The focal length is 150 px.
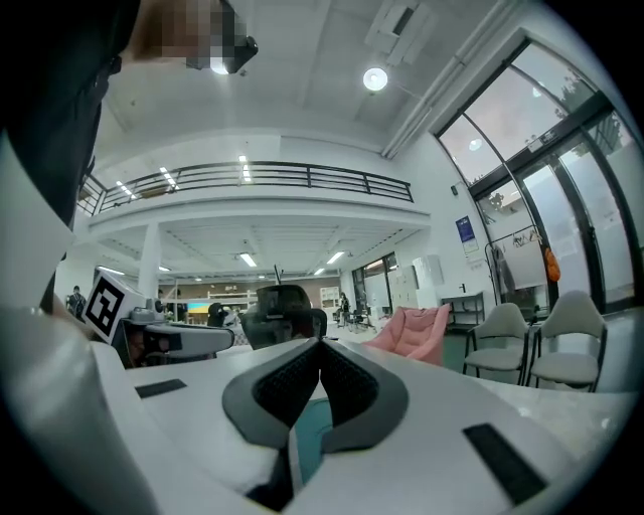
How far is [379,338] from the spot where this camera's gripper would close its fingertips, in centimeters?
158.4

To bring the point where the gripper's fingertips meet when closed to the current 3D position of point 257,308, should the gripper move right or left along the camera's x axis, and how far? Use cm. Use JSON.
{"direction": "left", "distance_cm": 36.5}

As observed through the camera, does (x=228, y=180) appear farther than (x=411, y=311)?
Yes

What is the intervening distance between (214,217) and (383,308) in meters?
5.302

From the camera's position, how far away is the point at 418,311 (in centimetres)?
137.9

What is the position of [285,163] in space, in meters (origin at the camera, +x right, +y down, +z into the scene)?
(-0.718, -1.957, 2.659)

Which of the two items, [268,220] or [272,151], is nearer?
[268,220]

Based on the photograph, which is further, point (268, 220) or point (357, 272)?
point (357, 272)

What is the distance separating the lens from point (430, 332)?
110.4cm

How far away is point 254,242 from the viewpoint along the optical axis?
3.299 m

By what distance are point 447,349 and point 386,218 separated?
249.7cm

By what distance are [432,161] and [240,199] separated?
4059mm

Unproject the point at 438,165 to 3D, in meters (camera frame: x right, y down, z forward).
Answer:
(2.586, -2.150, 2.544)

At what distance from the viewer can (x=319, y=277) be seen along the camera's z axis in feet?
17.726

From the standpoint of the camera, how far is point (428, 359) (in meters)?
0.824

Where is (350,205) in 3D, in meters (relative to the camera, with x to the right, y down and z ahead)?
(0.514, -0.999, 2.565)

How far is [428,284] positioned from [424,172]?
2622 mm

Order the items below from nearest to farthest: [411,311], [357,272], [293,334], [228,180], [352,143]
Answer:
[293,334]
[411,311]
[228,180]
[352,143]
[357,272]

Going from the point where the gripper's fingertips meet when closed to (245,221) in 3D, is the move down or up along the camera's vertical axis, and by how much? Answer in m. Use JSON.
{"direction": "up", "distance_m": 0.709}

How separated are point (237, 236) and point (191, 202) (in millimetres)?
1305

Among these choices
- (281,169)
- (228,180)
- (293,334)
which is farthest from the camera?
(281,169)

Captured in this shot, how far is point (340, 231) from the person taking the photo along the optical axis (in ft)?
10.829

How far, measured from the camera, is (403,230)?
3684mm

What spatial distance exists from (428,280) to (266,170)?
392.2 cm

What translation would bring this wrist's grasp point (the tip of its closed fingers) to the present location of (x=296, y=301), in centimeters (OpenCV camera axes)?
(-13.4, 16.5, 72.2)

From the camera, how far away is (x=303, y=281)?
5.231 metres

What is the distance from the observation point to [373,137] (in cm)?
348.6
